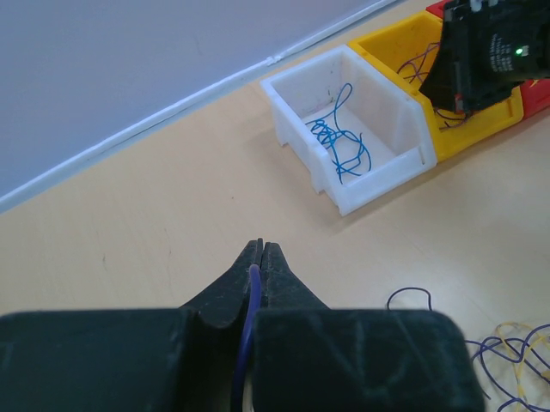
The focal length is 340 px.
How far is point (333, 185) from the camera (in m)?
0.330
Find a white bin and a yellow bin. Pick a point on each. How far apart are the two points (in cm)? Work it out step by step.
White bin: pixel (379, 111), depth ≈ 39.1 cm
Yellow bin: pixel (388, 47), depth ≈ 42.7 cm
Offset across the image ≈ 9.6 cm
Depth offset = 42.7 - 39.1 = 3.6 cm
Distance = √(offset across the image² + depth offset²) = √(9.6² + 3.6²) = 10.3 cm
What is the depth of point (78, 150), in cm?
48.9
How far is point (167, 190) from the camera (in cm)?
42.6
